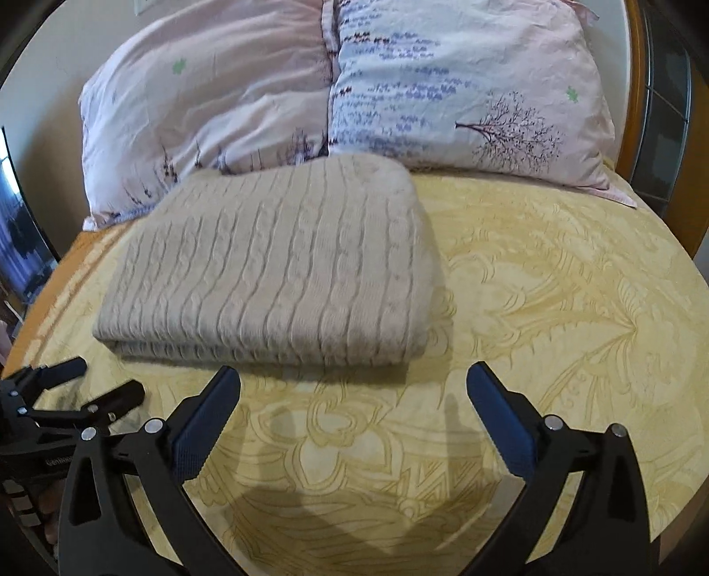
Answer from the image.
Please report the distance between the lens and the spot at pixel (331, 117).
30.2 cm

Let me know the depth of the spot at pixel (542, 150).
23.7 cm

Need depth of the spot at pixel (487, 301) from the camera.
16.5 cm

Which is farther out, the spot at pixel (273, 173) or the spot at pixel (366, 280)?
the spot at pixel (273, 173)

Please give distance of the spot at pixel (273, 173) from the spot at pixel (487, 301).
20.2 cm

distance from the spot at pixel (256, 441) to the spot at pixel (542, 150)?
38.4 cm

